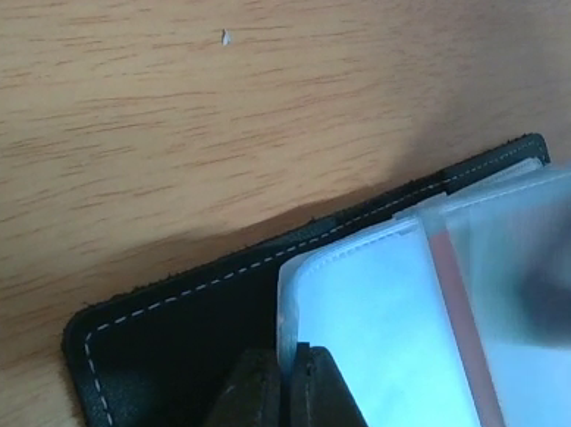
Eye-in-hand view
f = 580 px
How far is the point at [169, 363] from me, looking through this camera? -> Estimated at 99 millimeters.
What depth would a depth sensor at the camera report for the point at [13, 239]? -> I'd estimate 88 millimeters.
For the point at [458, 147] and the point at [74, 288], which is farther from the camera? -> Probably the point at [458, 147].
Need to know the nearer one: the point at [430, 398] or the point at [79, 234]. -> Going with the point at [79, 234].
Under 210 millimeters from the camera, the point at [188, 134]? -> Yes.
